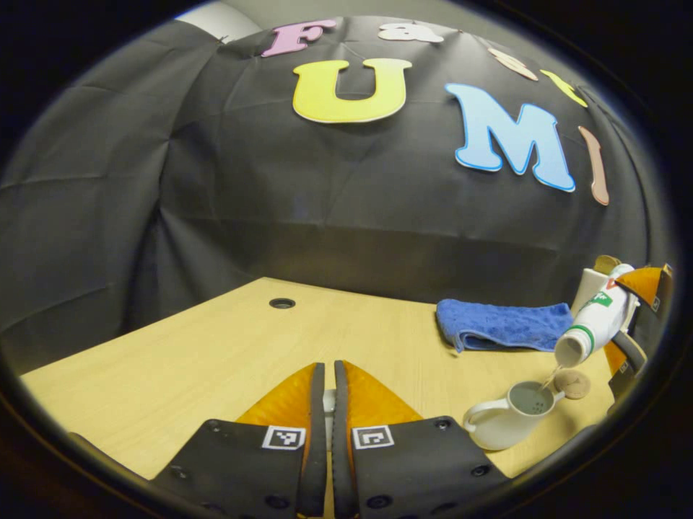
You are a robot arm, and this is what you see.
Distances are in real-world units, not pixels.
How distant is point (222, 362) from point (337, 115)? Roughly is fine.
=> 68 centimetres
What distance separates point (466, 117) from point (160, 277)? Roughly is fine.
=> 113 centimetres
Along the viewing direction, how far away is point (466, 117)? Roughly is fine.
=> 46 centimetres
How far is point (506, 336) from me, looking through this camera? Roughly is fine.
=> 34 centimetres
